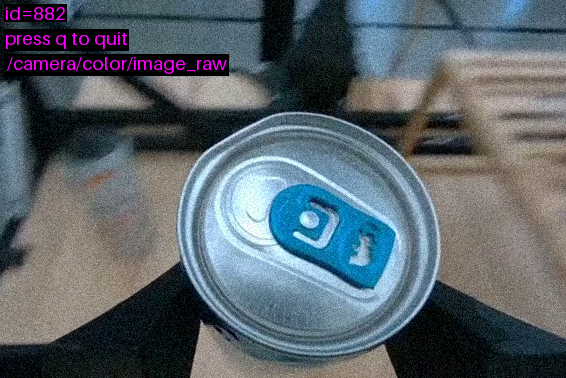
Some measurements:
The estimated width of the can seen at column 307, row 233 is 5.4 centimeters.
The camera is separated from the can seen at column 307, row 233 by 7.5 centimeters.
